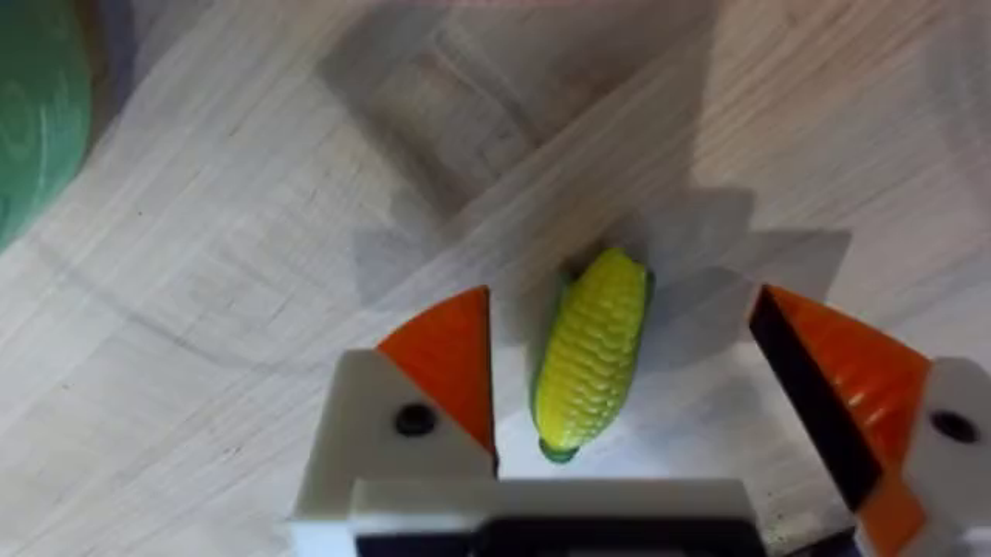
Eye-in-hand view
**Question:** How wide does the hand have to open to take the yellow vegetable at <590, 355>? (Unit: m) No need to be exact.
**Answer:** 0.03m or so.

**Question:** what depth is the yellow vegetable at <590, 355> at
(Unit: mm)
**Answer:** Depth: 197mm.

